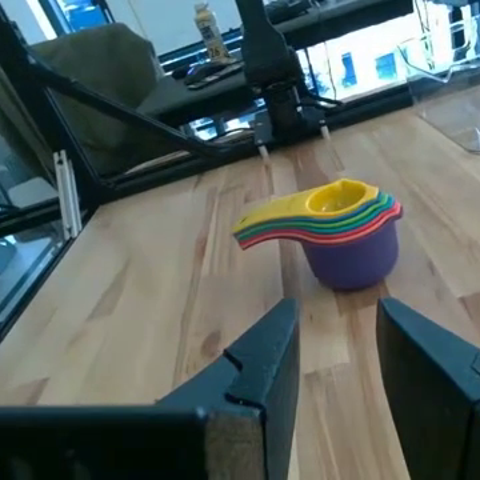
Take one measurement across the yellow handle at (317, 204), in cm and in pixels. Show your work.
Real size ≈ 12.7 cm
Opposite edges: (234, 229), (375, 187)
Apparent size = √((375 - 234)² + (229 - 187)²) = 147 px
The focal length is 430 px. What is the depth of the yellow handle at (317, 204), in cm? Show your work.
Depth = focal length · real size / apparent size = 430 · 12.7 / 147 = 37.1 cm
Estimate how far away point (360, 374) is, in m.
0.292
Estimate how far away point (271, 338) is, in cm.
7.9
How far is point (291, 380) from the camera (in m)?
0.084
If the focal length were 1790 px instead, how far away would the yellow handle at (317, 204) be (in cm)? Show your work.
Depth = focal length · real size / apparent size = 1790 · 12.7 / 147 = 154.6 cm
